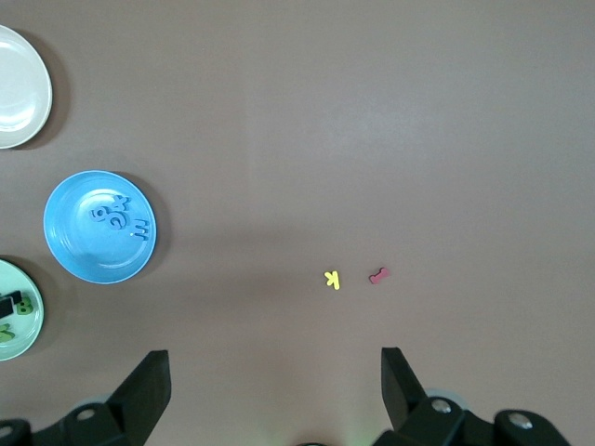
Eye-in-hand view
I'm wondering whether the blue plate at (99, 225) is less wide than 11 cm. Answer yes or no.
no
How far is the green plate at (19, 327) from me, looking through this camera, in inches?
It's roughly 26.1 in from the lens.
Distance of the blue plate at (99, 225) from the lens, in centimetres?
The depth is 63.0 cm.
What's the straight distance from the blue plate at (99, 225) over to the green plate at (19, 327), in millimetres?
Just about 256 mm.
